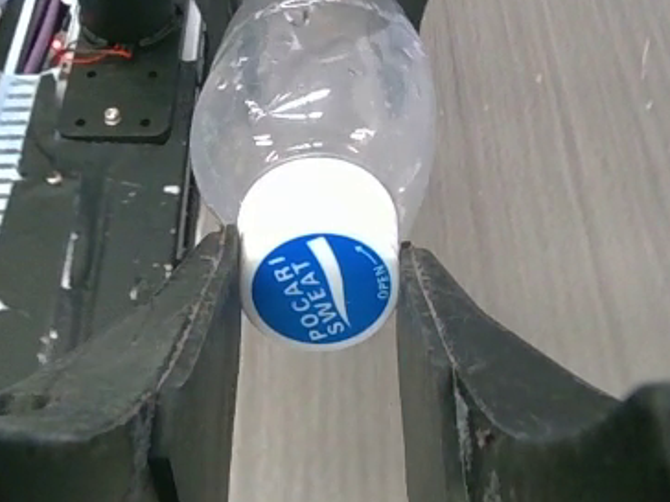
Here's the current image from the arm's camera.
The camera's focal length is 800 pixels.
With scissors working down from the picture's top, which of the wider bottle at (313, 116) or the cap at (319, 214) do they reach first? the wider bottle
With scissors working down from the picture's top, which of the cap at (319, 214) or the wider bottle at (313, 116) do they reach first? the wider bottle
